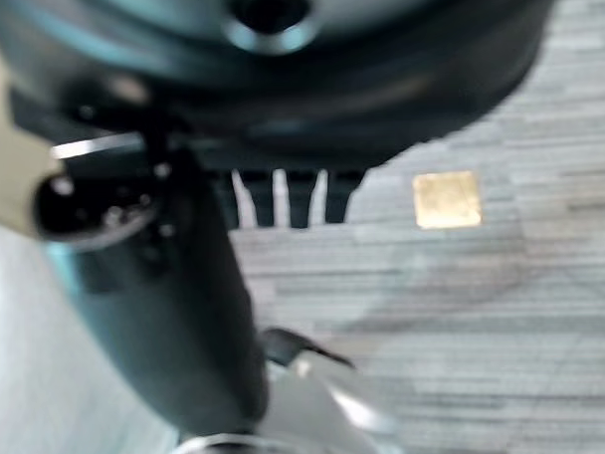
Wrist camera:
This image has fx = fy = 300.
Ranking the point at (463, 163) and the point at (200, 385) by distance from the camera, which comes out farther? point at (463, 163)
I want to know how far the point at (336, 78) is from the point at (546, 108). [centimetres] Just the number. 70.8
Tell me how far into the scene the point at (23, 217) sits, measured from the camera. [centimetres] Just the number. 40.7
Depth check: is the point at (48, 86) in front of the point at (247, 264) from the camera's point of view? Yes
